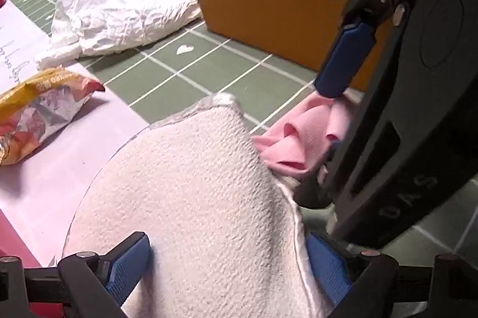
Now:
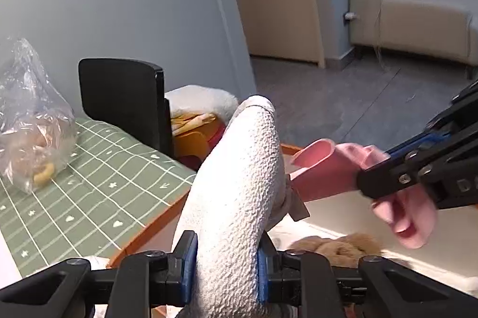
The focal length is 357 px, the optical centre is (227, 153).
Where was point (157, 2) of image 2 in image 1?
out of view
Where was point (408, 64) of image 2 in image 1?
out of view
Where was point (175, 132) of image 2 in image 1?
out of view
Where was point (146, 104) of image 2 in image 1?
out of view
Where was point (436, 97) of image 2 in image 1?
hidden
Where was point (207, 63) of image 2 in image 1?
out of view
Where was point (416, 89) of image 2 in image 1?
out of view
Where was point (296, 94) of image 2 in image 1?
out of view
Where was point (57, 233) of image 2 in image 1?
out of view
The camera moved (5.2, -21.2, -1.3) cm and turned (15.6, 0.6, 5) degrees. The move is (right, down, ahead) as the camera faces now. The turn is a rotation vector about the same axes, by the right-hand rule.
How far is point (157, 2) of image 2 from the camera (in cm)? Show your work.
In image 1: out of view, so can't triangulate
Depth ≈ 117.9 cm
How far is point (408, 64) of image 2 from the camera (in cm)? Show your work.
In image 1: out of view, so can't triangulate
Depth ≈ 225.4 cm
